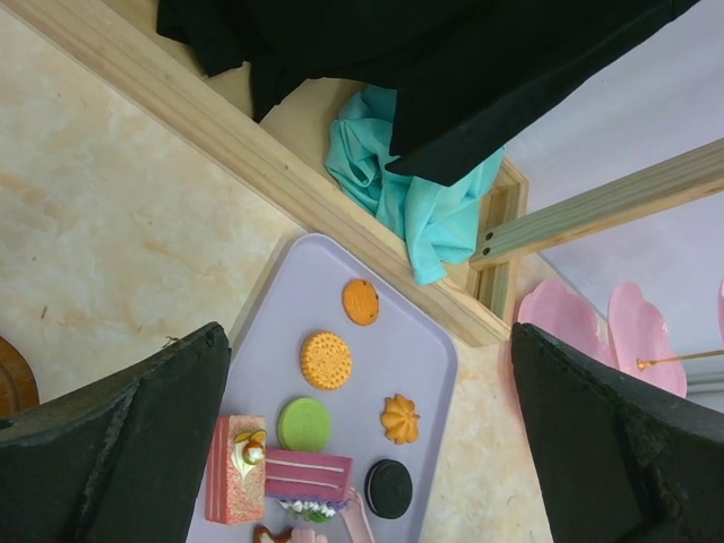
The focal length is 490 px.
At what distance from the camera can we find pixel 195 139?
1.262 ft

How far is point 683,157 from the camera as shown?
0.43m

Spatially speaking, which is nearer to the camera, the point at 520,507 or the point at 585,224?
the point at 585,224

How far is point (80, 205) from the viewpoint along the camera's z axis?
1.073 ft

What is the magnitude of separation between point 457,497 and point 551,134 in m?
0.42

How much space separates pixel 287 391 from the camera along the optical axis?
0.38 meters

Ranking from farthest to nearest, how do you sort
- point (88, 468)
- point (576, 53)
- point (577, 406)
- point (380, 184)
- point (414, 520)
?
point (380, 184)
point (414, 520)
point (576, 53)
point (577, 406)
point (88, 468)

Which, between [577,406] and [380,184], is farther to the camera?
[380,184]

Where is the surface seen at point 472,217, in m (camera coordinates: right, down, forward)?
(0.127, -0.062, 0.561)

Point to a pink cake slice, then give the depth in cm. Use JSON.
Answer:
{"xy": [234, 470], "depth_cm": 30.6}

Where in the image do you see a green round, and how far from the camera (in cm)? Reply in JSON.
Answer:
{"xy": [303, 422], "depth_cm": 37.9}

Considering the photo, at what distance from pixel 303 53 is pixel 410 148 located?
113mm

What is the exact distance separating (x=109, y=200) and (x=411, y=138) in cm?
21.8

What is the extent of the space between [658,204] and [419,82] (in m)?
0.25

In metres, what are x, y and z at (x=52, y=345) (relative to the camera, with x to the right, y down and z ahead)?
(-0.187, 0.045, 0.295)

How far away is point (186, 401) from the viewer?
114 millimetres

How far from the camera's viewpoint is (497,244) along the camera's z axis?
21.98 inches

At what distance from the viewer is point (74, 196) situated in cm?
32.6

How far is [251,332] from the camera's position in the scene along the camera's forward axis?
1.240 ft
